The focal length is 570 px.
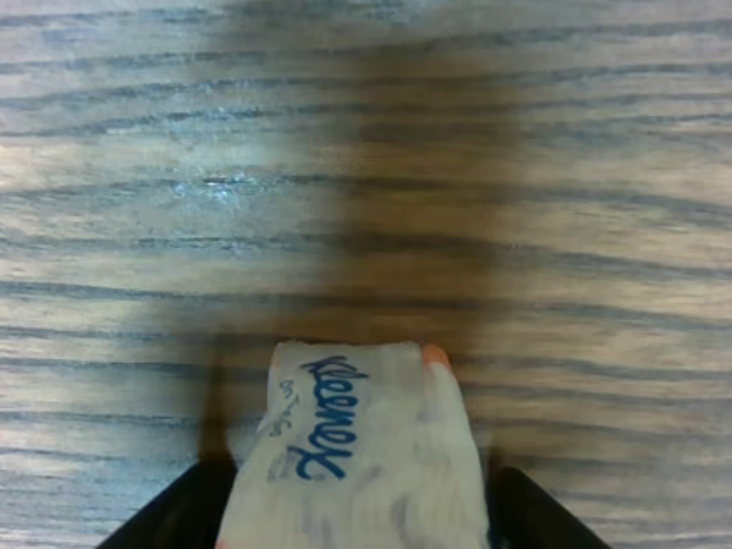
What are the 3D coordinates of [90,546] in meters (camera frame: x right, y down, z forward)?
(-0.049, 0.049, 0.100)

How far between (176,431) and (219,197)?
1.57 inches

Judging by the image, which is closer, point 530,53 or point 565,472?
point 530,53

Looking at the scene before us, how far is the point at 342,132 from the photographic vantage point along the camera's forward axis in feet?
0.26

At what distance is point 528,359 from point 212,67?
64 millimetres

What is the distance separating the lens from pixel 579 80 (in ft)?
0.26

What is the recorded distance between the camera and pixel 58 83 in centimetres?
7.6

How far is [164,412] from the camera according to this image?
9.2 cm

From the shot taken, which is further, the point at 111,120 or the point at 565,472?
the point at 565,472

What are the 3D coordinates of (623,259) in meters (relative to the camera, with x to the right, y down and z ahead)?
(0.039, -0.002, 0.087)

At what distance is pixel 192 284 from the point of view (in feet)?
0.28

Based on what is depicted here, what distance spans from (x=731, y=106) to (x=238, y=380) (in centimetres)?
8.3

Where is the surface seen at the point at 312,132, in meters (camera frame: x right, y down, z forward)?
(-0.007, -0.020, 0.079)

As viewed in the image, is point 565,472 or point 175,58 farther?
point 565,472

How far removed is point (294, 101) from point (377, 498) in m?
0.05

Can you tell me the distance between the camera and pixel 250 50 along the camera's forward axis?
0.08 metres

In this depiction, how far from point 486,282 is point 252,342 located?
37 millimetres

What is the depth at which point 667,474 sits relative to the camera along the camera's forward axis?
0.10 m

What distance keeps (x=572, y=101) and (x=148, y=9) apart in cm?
5.8

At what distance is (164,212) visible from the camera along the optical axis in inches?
3.22

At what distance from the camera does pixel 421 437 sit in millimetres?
77
